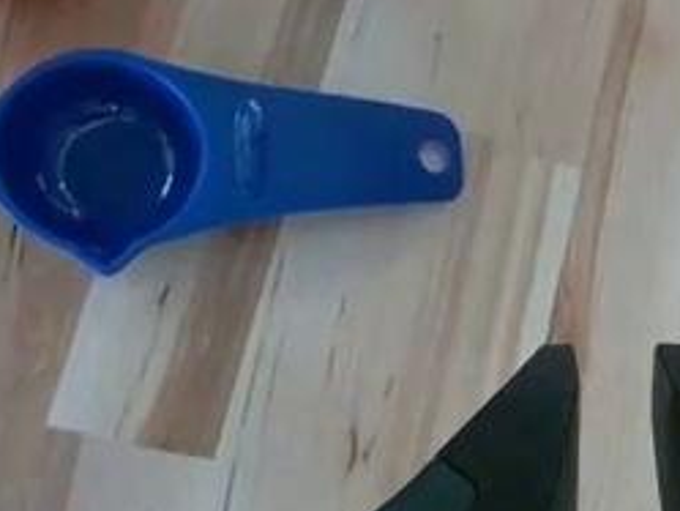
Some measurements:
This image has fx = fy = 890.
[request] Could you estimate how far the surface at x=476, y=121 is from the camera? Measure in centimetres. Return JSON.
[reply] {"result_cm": 28.3}
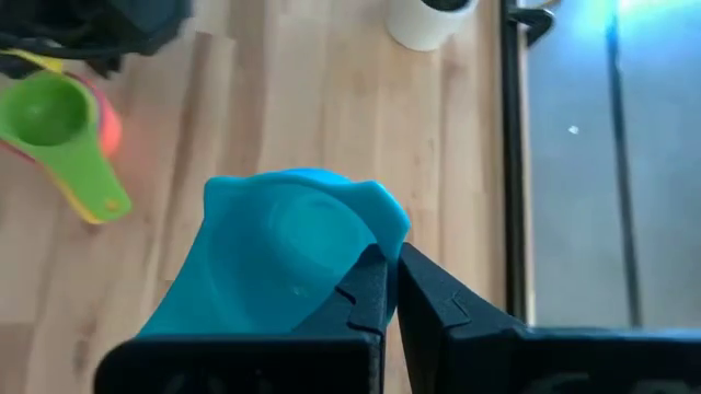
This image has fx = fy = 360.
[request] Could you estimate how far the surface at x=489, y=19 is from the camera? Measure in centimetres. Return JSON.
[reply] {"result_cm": 52.7}
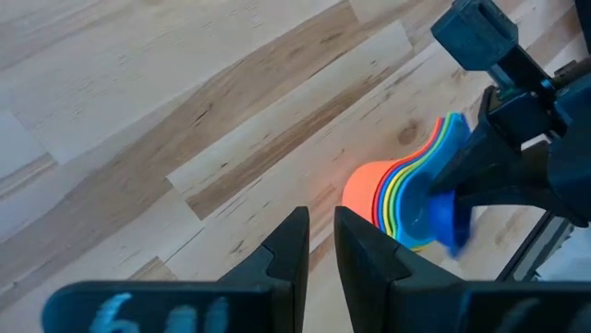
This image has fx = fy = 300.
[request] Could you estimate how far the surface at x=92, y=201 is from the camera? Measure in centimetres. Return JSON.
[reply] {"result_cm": 20.6}
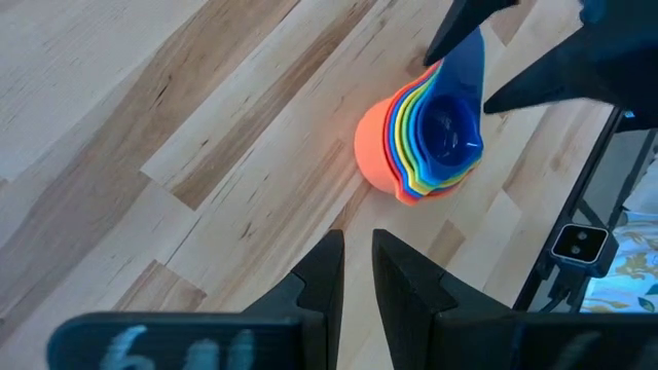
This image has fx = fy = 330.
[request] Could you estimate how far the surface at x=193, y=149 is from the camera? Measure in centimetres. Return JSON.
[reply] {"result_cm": 22.9}
